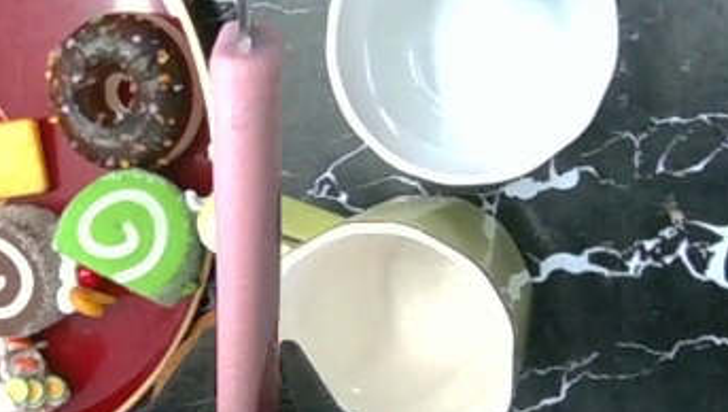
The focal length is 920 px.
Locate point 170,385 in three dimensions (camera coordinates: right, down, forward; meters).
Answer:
(-0.025, 0.023, 0.115)

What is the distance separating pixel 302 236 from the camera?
1.092 feet

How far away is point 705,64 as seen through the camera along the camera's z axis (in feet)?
1.154

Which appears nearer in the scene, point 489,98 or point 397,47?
point 397,47

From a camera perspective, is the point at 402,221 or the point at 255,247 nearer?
the point at 255,247

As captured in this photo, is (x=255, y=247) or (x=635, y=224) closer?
(x=255, y=247)

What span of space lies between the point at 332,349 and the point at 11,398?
0.195m

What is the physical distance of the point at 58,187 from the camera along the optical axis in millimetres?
422

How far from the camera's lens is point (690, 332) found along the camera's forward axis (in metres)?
0.366

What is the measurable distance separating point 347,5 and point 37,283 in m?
0.197

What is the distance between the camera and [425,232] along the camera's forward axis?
0.889 feet

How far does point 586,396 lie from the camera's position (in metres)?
0.379

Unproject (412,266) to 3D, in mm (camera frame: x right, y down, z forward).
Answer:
(14, 18, 275)

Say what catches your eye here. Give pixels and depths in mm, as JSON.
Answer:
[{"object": "chocolate donut", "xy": [119, 90], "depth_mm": 396}, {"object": "green swirl roll", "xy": [130, 236], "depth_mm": 370}]

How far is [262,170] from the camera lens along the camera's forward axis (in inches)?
3.17

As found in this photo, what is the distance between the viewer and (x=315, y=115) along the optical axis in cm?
39.1
